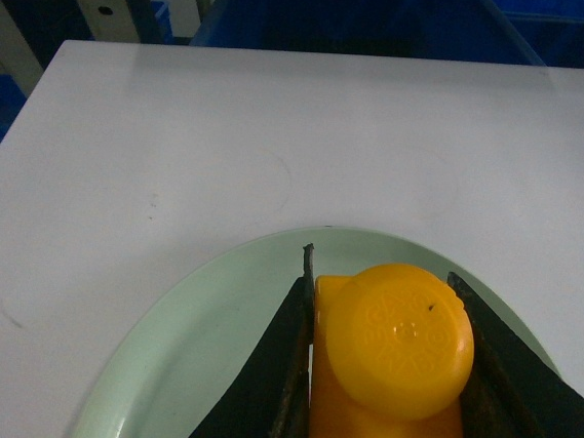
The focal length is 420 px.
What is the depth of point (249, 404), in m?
0.063
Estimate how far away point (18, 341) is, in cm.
17.5
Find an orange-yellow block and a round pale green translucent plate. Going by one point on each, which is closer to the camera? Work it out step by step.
Orange-yellow block: at (393, 348), depth ≈ 6.8 cm
Round pale green translucent plate: at (181, 356), depth ≈ 17.3 cm
Compare the depths: 6.8 < 17.3
Closer to the camera: orange-yellow block
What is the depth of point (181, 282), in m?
0.177
